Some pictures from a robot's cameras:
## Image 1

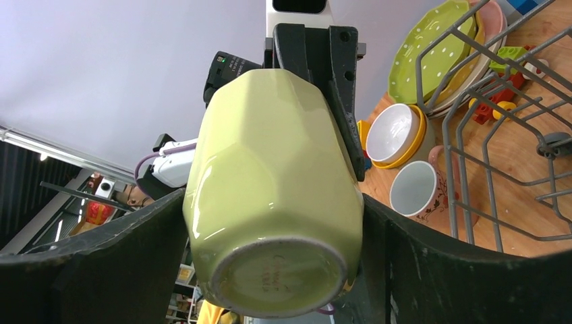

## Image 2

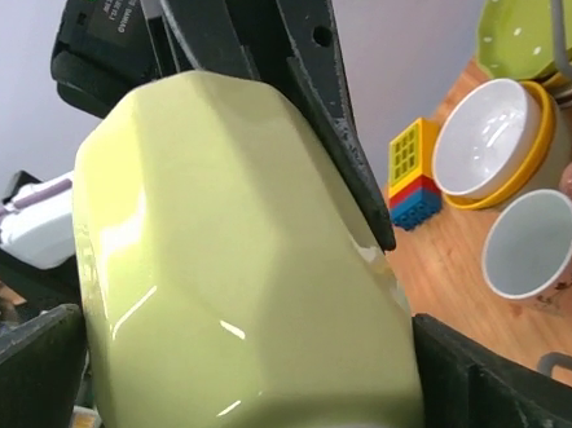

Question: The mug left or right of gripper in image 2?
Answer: right

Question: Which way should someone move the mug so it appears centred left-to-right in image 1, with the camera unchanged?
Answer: left

